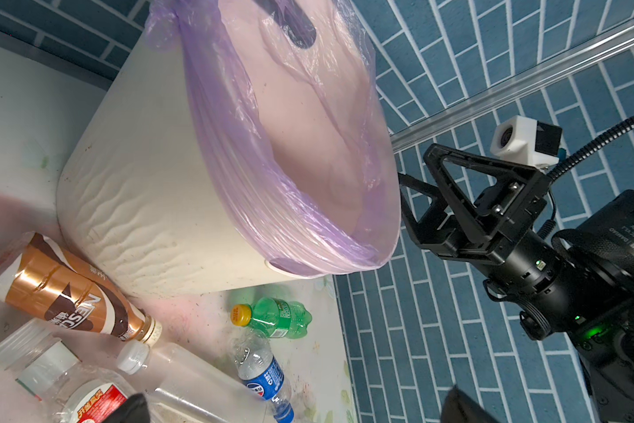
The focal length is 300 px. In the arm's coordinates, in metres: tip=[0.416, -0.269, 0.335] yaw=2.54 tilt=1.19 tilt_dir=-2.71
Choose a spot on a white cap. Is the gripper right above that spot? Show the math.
White cap: at (134, 354)
Going straight down, the gripper lands at: (10, 397)
Gap right in the image ≈ 0.084 m
Gap up in the image ≈ 0.037 m
Image right, in the arm's axes = (cos(yaw), sin(yaw)) = (cos(2.54), sin(2.54)) = (-0.824, 0.566)
Image up, in the arm's axes = (-sin(yaw), cos(yaw)) = (-0.566, -0.824)
Move = gap right × image right + gap up × image up = 0.084 × (-0.824, 0.566) + 0.037 × (-0.566, -0.824) = (-0.090, 0.017) m
New position = tip + move = (0.416, -0.269) + (-0.090, 0.017) = (0.326, -0.252) m
Distance to move = √((-0.090)² + 0.017²) = 0.092 m
Lined up (within 0.02 m)? 0.092 ≥ 0.02, so no
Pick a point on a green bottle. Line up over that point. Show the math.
Green bottle: at (280, 319)
Going straight down, the gripper lands at: (10, 397)
Gap right in the image ≈ 0.297 m
Gap up in the image ≈ 0.099 m
Image right, in the arm's axes = (cos(yaw), sin(yaw)) = (cos(2.54), sin(2.54)) = (-0.824, 0.566)
Image up, in the arm's axes = (-sin(yaw), cos(yaw)) = (-0.566, -0.824)
Move = gap right × image right + gap up × image up = 0.297 × (-0.824, 0.566) + 0.099 × (-0.566, -0.824) = (-0.301, 0.087) m
New position = tip + move = (0.416, -0.269) + (-0.301, 0.087) = (0.115, -0.182) m
Distance to move = √((-0.301)² + 0.087²) = 0.313 m
Lined up to begin with (within 0.02 m)? 0.313 ≥ 0.02, so no
